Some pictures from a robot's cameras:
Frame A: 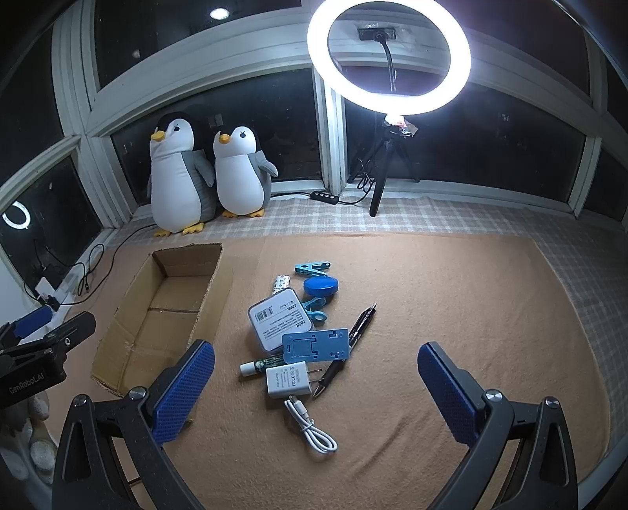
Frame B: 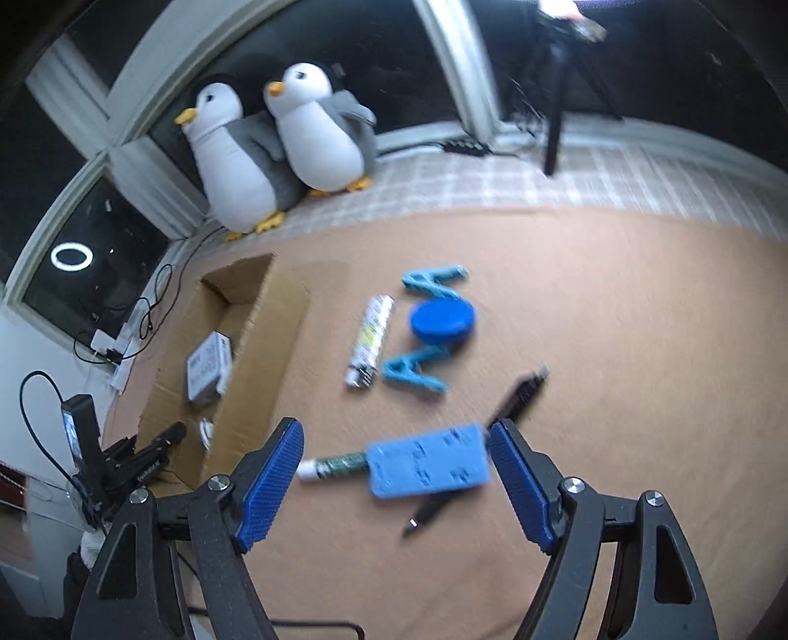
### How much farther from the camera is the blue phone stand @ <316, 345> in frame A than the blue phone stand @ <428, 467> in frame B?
0.094 m

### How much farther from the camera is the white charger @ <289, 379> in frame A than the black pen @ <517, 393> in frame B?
0.060 m

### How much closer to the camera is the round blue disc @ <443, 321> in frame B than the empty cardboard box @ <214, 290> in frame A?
0.100 m

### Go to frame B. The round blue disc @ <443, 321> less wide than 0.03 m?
no

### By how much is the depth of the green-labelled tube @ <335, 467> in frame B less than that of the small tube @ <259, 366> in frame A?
0.065 m

